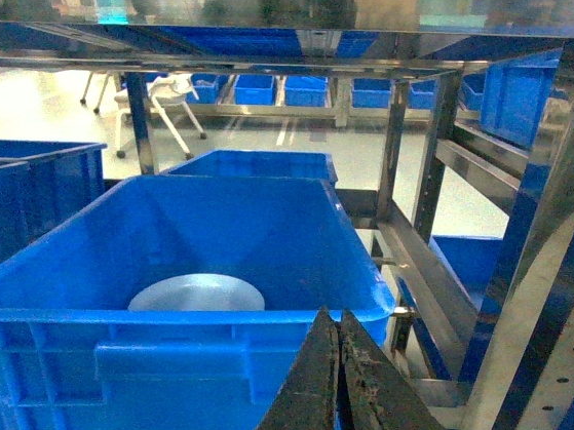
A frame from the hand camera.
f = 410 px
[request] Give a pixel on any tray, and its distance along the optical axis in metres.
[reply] (197, 295), 0.63m
